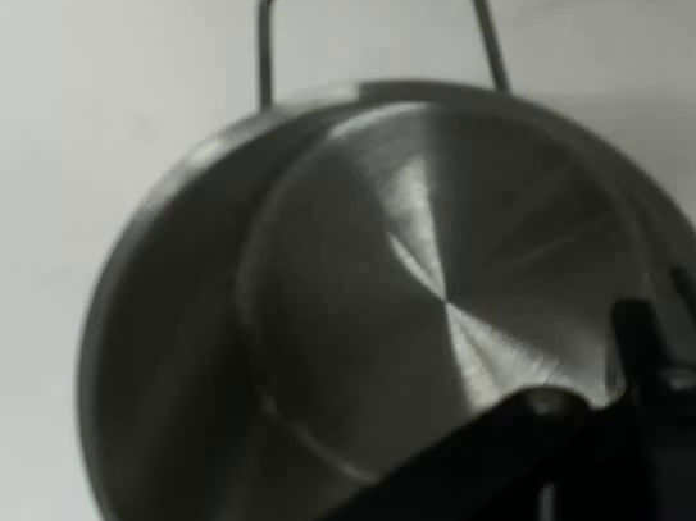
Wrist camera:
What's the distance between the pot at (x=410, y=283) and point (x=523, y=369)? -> 1.2 in
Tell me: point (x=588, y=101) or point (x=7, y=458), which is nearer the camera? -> Point (x=588, y=101)
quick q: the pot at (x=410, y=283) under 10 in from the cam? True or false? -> True
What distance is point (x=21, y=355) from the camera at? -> 9.1 in
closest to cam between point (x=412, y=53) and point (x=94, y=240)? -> Point (x=412, y=53)
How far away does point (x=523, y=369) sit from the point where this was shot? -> 7.8 in
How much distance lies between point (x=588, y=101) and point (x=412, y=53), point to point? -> 1.5 in
